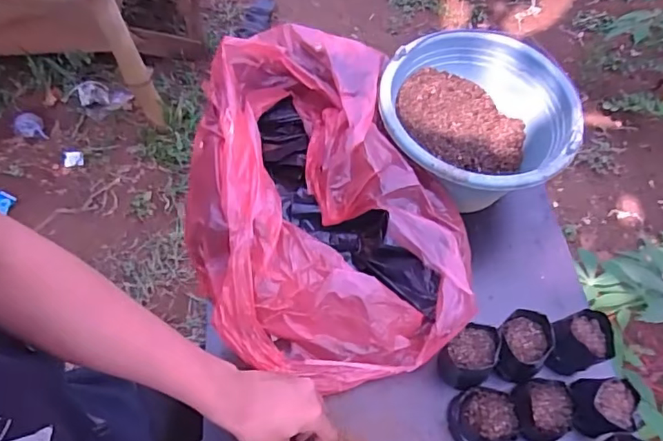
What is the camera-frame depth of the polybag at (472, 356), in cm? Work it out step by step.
Edge pixels: (468, 324), (468, 388)
Real span across the line of sight ≈ 7.6 cm
Apparent span = 388 - 324 = 64 px
Focal length ≈ 520 px
Depth = focal length · real span / apparent span = 520 · 7.6 / 64 = 61.8 cm
